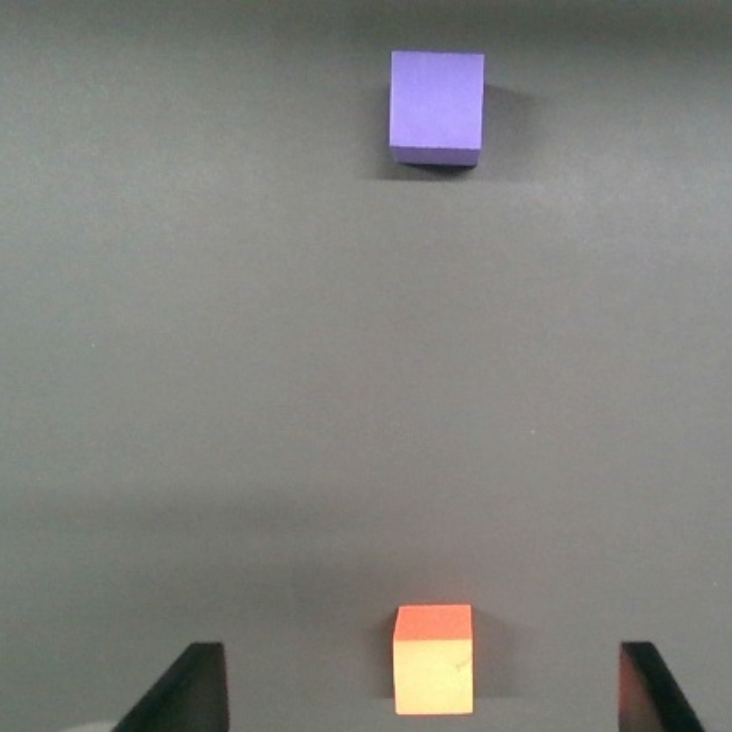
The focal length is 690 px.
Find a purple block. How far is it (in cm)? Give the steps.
Location: (436, 87)
Edge pixels: (436, 53), (436, 164)
Apparent span = 164 - 53 = 111 px
True span ≈ 7.1 cm
Distance = focal length · true span / apparent span = 690 · 7.1 / 111 = 44.1 cm
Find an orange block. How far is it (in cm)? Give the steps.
Location: (433, 634)
Edge pixels: (433, 605), (433, 713)
Apparent span = 713 - 605 = 108 px
True span ≈ 8.2 cm
Distance = focal length · true span / apparent span = 690 · 8.2 / 108 = 52.4 cm
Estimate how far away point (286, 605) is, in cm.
57.4
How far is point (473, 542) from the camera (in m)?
0.564
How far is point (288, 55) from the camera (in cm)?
50.0
